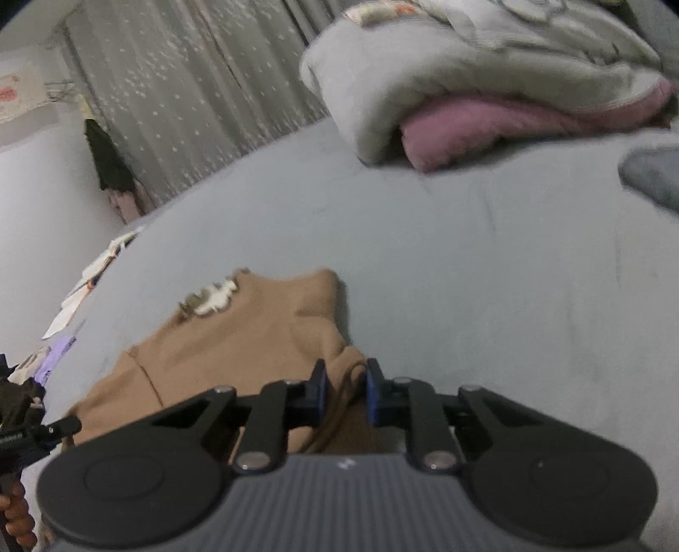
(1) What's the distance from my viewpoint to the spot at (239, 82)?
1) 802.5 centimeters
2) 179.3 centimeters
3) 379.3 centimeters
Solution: 2
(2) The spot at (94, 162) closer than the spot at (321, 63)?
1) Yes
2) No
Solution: 2
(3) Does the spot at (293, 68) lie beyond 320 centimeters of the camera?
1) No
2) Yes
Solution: 1
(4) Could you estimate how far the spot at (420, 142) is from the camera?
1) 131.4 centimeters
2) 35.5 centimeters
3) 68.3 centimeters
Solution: 2
